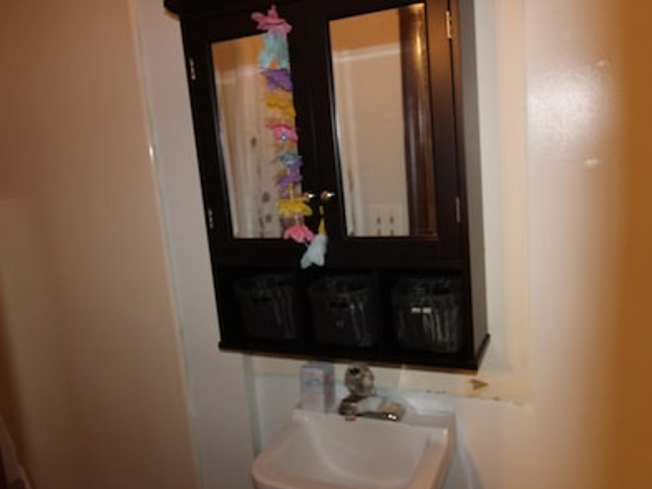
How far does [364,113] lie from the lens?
3.48 feet

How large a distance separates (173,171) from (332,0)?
2.13 feet

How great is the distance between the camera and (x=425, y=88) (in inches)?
37.8

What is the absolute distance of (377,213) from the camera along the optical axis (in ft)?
3.44

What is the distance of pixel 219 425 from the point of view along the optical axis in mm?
1400

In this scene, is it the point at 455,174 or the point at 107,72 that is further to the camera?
the point at 107,72

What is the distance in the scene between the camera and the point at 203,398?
1415mm

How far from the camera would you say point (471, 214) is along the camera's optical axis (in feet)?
3.08

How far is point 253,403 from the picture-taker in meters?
1.37

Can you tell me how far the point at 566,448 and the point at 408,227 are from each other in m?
0.62

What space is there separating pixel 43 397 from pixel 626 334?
180cm

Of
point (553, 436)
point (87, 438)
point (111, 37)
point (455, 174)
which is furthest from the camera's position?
point (87, 438)

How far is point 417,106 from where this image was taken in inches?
39.5

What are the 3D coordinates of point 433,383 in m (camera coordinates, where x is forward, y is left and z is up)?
(1.16, -0.27, -0.34)

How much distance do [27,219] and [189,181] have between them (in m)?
0.69

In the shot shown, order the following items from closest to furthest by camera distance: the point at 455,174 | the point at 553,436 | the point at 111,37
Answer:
the point at 455,174 → the point at 553,436 → the point at 111,37

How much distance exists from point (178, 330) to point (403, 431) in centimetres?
71

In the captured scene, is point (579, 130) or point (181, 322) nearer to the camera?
point (579, 130)

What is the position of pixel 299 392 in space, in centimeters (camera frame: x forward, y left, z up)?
(132, 7, -41)

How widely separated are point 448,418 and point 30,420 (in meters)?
1.44

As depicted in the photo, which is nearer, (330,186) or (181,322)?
(330,186)

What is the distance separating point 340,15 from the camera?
93 cm

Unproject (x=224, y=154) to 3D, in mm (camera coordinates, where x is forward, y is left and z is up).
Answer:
(1136, 238, 214)
